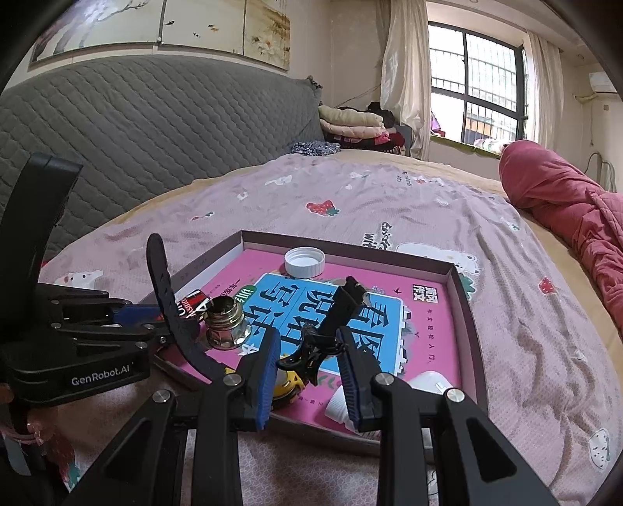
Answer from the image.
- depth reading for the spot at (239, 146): 0.93 m
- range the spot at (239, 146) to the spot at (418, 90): 2.21 m
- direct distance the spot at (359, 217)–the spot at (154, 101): 0.76 m
